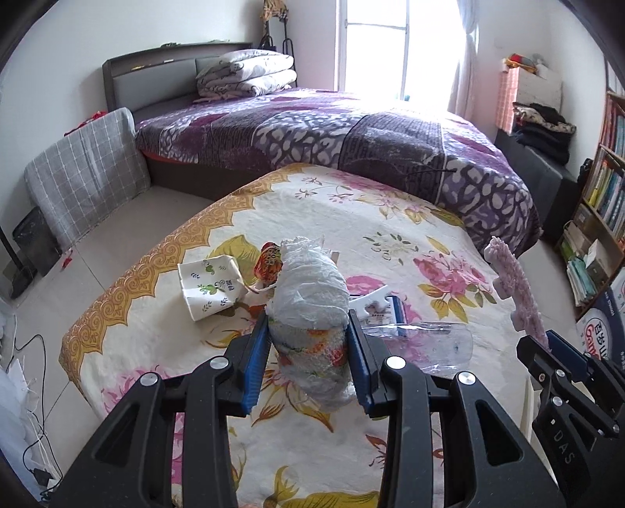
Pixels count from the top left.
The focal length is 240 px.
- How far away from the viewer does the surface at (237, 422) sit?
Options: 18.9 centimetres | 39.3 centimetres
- 18.9 centimetres
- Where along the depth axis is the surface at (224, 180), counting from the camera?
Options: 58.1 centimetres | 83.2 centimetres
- 83.2 centimetres
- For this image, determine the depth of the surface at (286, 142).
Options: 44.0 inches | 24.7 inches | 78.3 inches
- 24.7 inches
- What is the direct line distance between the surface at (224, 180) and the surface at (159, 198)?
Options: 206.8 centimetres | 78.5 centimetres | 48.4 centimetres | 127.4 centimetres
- 48.4 centimetres
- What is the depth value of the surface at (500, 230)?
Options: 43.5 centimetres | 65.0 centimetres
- 43.5 centimetres
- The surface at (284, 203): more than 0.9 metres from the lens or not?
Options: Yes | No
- No
